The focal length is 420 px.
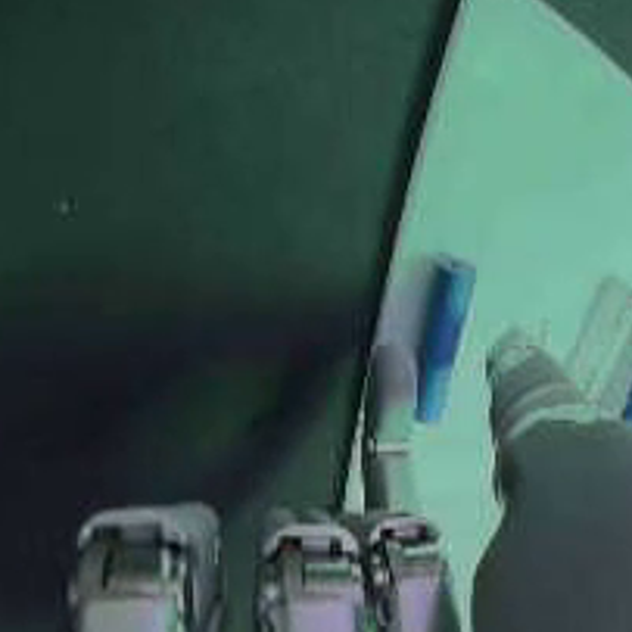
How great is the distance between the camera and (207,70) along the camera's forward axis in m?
0.10

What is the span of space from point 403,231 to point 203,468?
9.4 centimetres

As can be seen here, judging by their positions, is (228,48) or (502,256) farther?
(502,256)

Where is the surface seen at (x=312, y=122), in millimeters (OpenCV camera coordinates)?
(-3, -42, 115)

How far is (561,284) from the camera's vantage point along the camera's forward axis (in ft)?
0.53

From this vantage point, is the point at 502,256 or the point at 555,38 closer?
the point at 555,38

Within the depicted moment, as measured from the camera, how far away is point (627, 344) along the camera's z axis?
179 millimetres

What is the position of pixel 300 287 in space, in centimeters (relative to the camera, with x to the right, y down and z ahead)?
(-0.5, -0.7, 13.4)

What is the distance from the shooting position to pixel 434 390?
0.15 metres

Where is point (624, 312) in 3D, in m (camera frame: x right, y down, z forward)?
(0.150, -0.010, 0.172)

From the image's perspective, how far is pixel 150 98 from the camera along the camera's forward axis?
10.2 cm

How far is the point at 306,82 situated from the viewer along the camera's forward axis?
110 millimetres

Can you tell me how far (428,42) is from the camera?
113 millimetres

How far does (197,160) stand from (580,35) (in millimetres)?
123

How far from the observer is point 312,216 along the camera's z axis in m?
0.13

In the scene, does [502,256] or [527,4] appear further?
[502,256]

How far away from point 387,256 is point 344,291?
0.02 meters

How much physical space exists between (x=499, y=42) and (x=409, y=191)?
47mm

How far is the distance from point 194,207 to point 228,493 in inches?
3.35

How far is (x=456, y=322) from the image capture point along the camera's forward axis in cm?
13.9

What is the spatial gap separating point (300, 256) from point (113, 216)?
0.05 m
